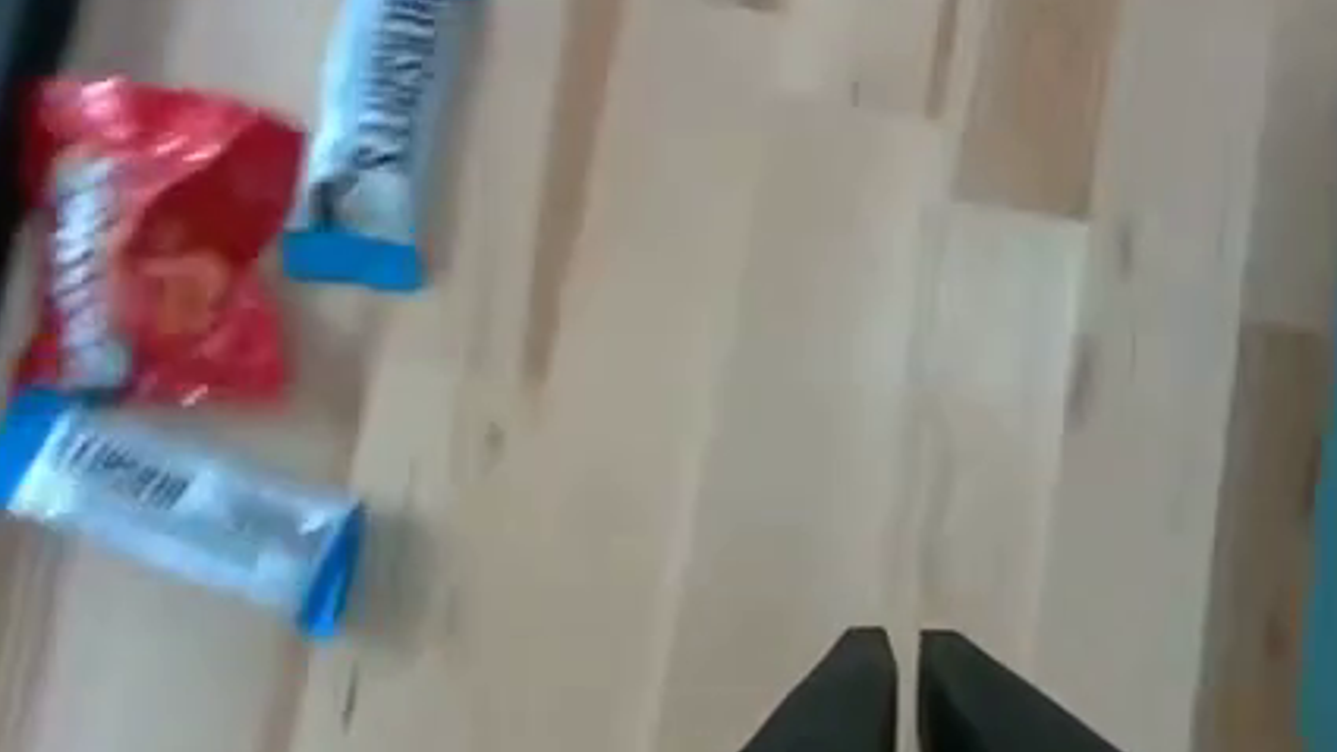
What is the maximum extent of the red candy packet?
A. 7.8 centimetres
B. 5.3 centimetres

A. 7.8 centimetres

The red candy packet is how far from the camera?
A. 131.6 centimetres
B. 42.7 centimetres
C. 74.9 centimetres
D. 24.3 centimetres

D. 24.3 centimetres

